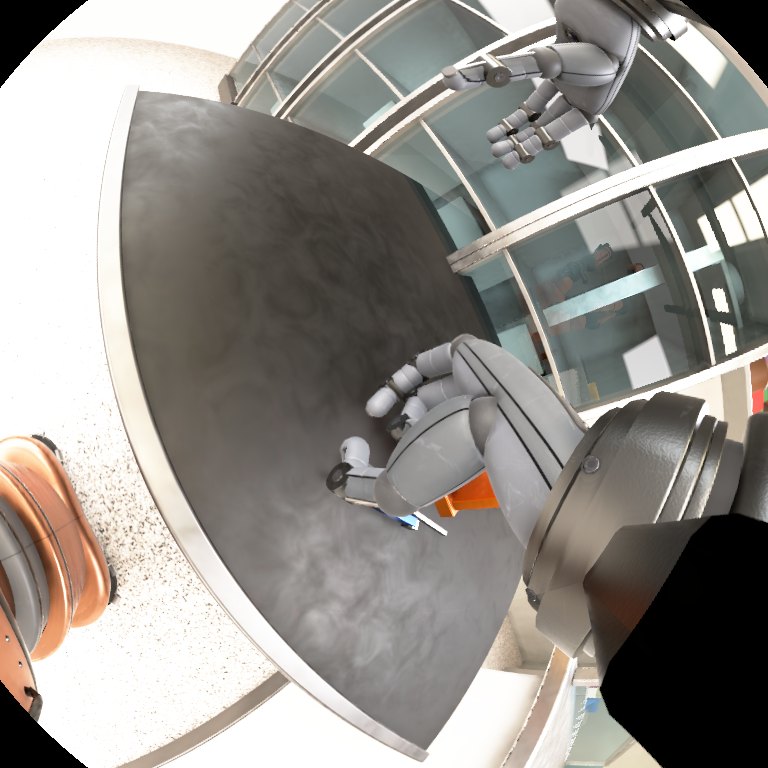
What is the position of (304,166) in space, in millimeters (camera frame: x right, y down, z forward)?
(-154, -420, 441)

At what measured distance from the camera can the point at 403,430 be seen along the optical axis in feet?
0.438

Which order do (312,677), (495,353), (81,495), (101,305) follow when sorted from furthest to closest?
(81,495) → (312,677) → (101,305) → (495,353)

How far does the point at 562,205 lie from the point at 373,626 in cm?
96.3

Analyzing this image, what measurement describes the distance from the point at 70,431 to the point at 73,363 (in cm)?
22.8

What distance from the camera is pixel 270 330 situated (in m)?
0.310

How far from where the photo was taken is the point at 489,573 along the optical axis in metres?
0.508

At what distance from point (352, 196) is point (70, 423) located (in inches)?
41.97

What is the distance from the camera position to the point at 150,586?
56.7cm

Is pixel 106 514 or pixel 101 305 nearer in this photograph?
pixel 101 305

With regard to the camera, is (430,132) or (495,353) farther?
(430,132)

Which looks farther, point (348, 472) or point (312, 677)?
point (312, 677)

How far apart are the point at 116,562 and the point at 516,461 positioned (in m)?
1.125

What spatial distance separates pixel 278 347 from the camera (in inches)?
12.32

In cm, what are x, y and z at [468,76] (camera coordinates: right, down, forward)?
(3.7, -13.6, 7.3)

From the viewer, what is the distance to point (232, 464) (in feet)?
0.780

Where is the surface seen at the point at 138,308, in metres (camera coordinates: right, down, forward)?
(-0.230, -0.071, 0.199)

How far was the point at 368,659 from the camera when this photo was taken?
0.830 feet

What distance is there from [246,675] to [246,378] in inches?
48.93

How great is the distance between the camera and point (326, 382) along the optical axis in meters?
0.351

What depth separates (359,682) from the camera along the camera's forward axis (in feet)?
0.751

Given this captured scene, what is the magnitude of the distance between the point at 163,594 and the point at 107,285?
101.0 centimetres

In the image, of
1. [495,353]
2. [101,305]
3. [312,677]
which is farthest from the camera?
[312,677]
